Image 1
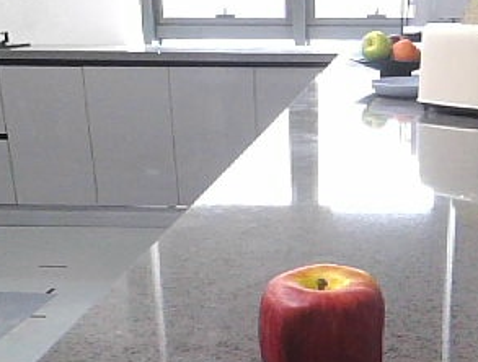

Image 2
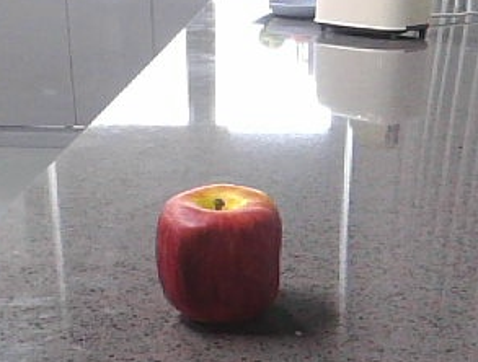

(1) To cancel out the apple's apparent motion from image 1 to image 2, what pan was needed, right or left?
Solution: Left
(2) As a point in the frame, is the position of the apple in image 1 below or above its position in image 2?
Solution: Below
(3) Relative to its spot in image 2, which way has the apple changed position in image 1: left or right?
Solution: Right
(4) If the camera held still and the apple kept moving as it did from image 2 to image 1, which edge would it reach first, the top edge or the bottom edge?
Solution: The bottom edge
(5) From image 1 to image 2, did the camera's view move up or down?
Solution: Down
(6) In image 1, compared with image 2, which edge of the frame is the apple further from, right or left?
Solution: Left
